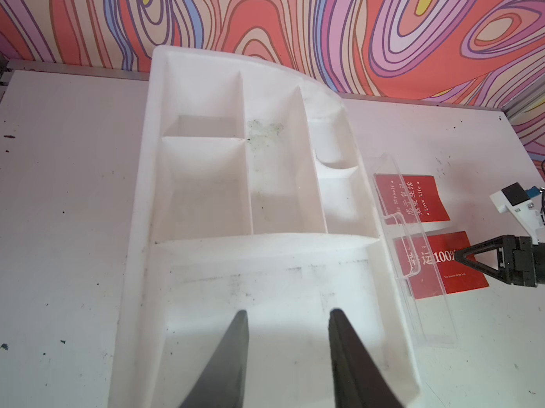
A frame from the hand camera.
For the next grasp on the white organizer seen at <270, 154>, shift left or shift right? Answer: Confirmed: left.
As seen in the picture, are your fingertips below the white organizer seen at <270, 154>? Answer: Yes.
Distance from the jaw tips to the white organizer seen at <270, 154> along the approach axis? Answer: 6.1 in in the pointing direction.
